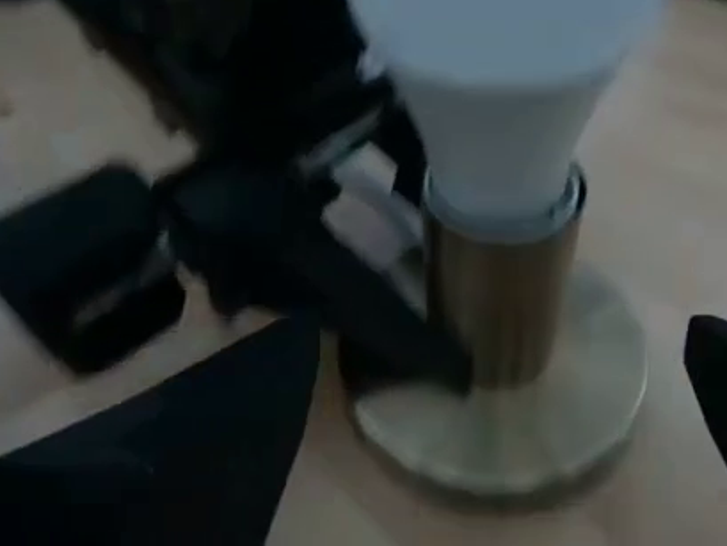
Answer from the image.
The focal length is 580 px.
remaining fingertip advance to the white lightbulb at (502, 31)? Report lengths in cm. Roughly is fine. 1 cm
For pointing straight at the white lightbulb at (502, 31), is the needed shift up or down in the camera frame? Up
